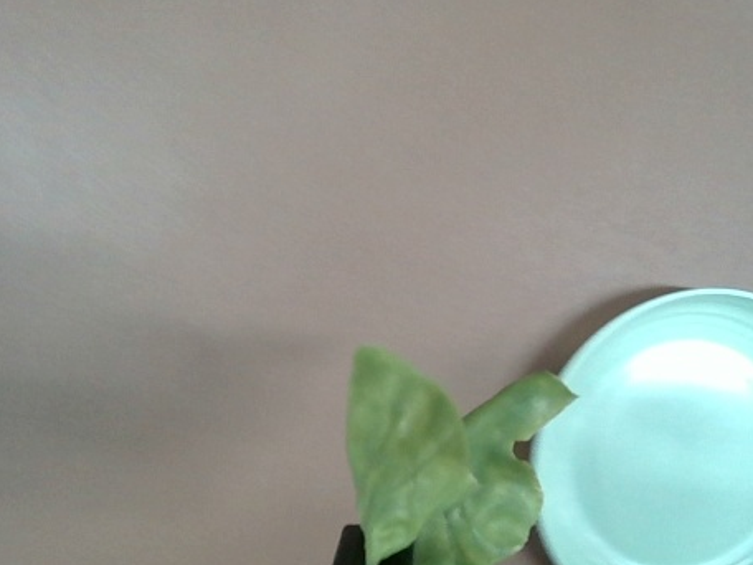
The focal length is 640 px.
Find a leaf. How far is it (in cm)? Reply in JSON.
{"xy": [407, 445], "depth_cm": 14.7}
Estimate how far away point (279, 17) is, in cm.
33.6
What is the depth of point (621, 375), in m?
0.362
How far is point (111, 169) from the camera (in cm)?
33.5
